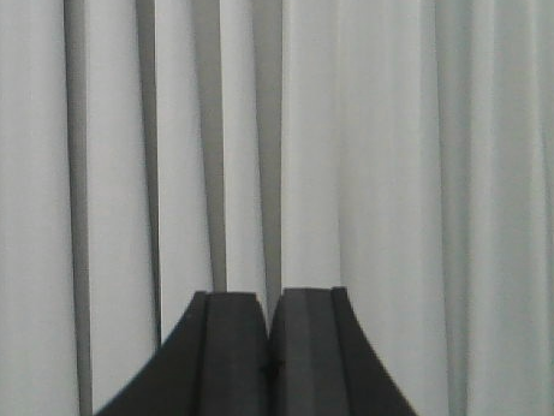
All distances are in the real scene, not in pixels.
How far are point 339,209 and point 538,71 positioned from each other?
31.8 cm

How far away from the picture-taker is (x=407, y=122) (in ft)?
2.492

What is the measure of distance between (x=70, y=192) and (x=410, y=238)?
0.449 metres

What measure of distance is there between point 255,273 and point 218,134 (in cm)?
18.4

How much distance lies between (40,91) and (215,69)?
0.739ft

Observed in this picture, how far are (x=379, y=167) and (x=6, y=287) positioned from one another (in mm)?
508

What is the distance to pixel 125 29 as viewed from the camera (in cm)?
74.3

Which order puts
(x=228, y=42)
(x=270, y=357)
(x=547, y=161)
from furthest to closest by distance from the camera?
(x=547, y=161) → (x=228, y=42) → (x=270, y=357)

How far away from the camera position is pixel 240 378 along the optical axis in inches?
3.40

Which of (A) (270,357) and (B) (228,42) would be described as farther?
(B) (228,42)

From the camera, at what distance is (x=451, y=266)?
798 millimetres

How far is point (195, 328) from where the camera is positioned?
3.82 inches

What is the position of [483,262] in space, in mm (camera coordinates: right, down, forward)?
(264, 70, 773)

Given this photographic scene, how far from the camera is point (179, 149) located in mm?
748

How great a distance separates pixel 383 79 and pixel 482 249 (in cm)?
25.2

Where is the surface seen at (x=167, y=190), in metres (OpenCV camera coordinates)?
(-0.138, -0.022, 0.749)

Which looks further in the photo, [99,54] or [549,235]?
[549,235]

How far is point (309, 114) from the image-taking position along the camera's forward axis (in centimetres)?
75.1

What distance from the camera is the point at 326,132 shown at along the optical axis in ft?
2.493

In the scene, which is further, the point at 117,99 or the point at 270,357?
the point at 117,99

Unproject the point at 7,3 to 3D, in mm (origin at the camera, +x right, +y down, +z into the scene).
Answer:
(-338, -257, 736)

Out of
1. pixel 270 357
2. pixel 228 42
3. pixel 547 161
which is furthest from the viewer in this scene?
pixel 547 161

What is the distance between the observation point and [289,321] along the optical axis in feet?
0.314
